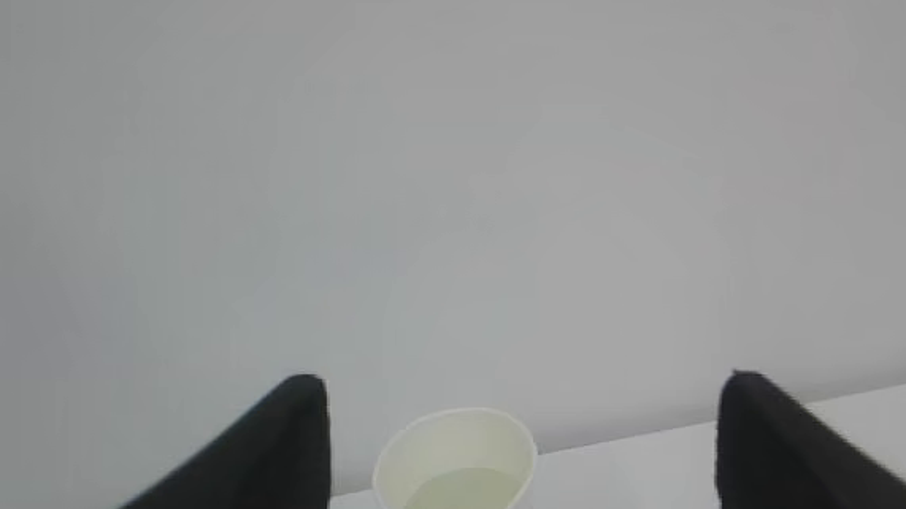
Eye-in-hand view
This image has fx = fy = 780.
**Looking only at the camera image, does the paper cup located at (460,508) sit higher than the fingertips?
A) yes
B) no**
B

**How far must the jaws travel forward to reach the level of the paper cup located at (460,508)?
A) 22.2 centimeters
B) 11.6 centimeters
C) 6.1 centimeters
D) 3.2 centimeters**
A

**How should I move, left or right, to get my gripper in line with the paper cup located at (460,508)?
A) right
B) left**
B

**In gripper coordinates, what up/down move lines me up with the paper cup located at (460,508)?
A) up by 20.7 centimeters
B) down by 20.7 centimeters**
B

